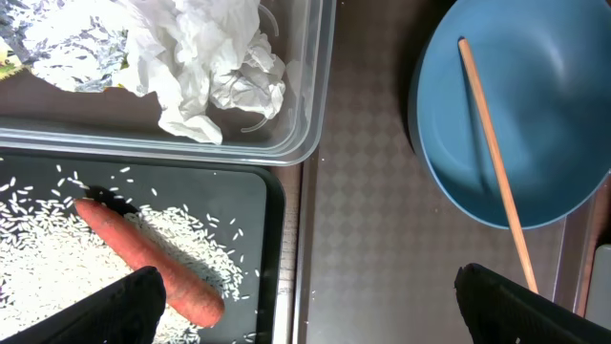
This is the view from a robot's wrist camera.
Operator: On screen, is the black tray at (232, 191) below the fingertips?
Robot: no
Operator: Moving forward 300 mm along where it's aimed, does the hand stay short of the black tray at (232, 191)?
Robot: no
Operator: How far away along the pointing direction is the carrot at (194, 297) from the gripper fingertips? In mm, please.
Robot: 91
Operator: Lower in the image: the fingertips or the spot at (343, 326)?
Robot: the spot at (343, 326)
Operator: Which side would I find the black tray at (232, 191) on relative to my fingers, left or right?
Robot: left
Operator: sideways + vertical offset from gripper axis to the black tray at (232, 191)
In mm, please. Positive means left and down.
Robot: 60, 51
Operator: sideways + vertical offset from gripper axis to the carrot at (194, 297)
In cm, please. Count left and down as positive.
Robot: 8.2, 10.9
